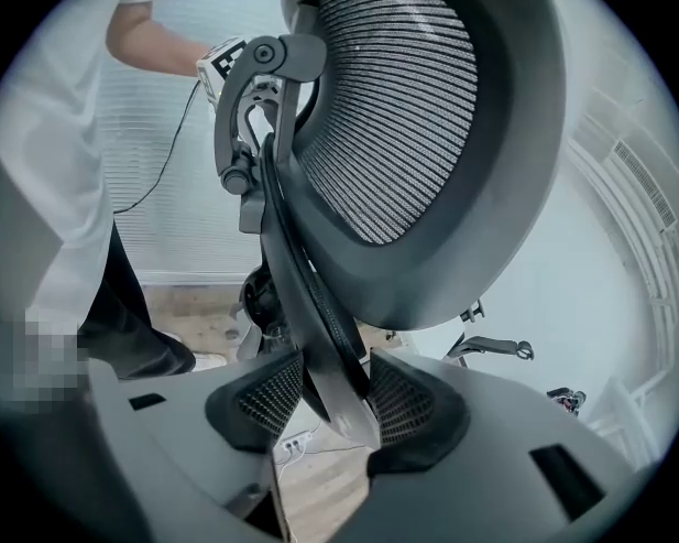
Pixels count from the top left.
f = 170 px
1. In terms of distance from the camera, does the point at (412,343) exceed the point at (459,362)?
no
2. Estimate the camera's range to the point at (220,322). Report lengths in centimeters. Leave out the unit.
89.4
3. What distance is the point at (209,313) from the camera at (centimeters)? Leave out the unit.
88.4
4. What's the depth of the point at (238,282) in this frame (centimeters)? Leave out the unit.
108.9
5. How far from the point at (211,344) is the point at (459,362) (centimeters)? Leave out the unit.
308.4
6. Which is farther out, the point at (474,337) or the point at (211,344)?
point at (474,337)
